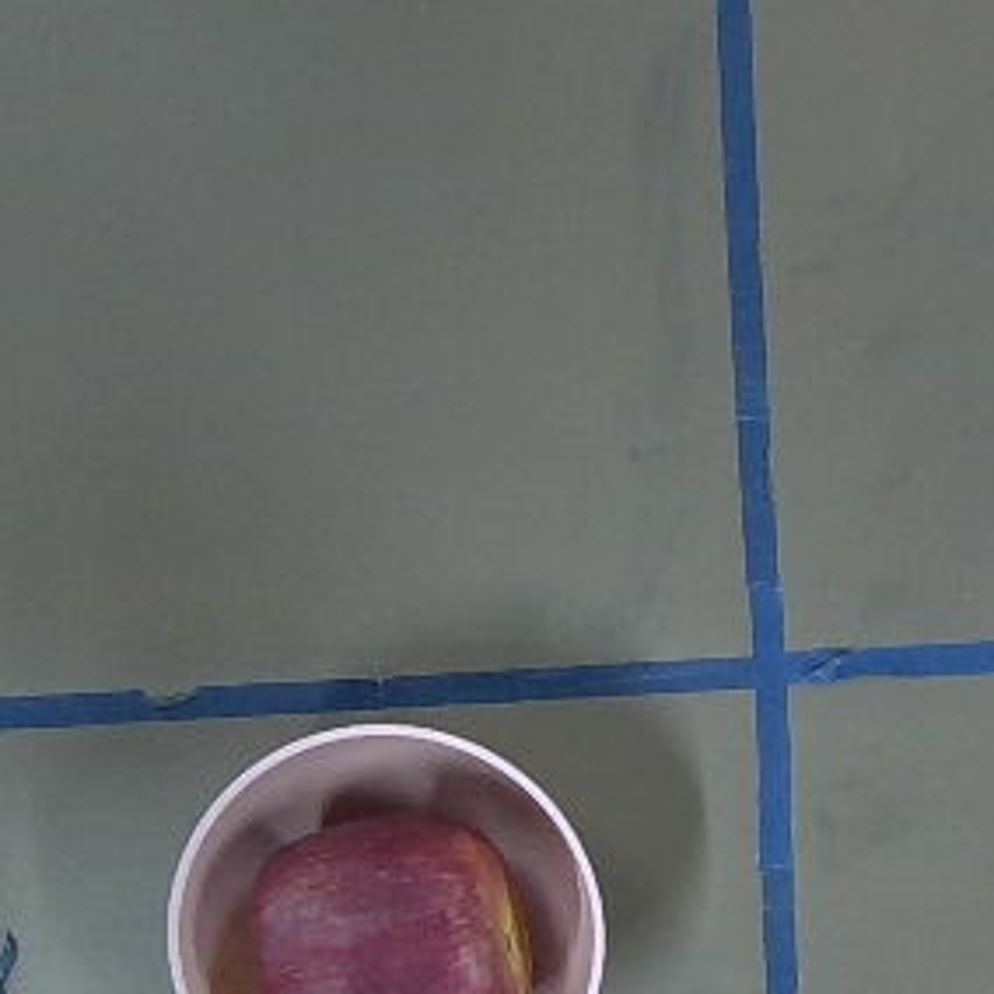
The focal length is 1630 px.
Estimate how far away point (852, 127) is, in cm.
47.9
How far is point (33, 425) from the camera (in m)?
0.485
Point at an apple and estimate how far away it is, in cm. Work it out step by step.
Location: (390, 936)
Edge pixels: (263, 985), (518, 921)
Apparent size = √((518 - 263)² + (985 - 921)²) = 263 px
Physical size ≈ 7.0 cm
Depth = focal length × physical size / apparent size = 1630 × 7.0 / 263 = 43.4 cm
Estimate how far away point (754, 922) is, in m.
0.505
